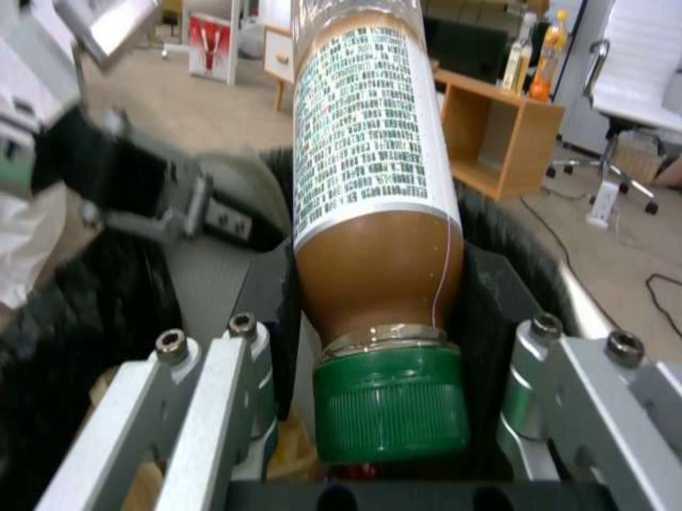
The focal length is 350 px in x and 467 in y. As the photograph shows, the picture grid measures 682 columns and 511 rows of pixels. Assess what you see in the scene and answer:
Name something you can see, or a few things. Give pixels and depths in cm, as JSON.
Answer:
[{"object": "green cap", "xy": [391, 404], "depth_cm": 8.6}]

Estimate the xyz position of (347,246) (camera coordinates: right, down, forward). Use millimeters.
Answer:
(2, -1, 98)

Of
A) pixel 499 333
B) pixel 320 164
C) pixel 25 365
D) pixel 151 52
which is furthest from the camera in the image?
pixel 151 52

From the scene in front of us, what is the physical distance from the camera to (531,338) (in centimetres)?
8.2

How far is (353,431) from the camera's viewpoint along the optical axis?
0.087m

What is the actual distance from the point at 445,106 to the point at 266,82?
2.001 meters

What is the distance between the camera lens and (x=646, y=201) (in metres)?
2.232

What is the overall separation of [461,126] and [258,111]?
4.064 ft

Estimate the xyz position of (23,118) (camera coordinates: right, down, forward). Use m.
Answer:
(-0.137, -0.043, 0.149)

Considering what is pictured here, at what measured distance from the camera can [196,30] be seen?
237.2cm

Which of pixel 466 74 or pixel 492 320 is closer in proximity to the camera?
pixel 492 320

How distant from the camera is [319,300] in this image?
0.342 ft

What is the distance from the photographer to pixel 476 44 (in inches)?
57.02

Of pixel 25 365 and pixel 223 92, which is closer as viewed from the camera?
pixel 25 365

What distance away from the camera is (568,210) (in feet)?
5.820

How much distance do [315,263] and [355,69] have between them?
0.050 meters

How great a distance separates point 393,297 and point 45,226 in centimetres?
81.1

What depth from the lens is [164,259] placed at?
7.61 inches
